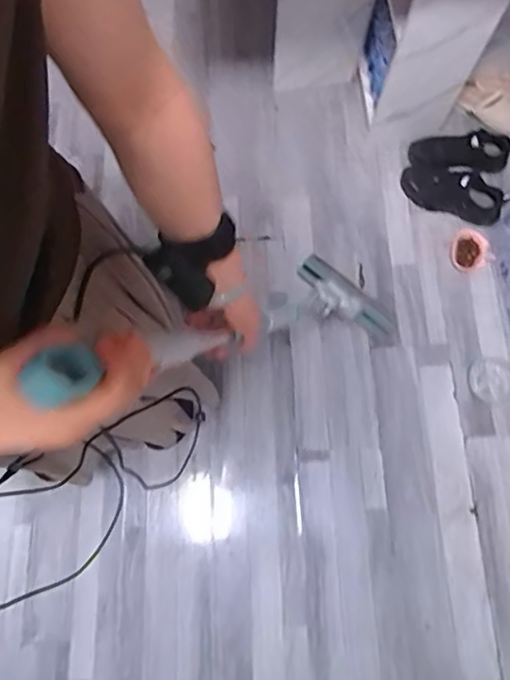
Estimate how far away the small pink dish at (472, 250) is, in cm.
142.3
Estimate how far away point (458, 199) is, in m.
1.417
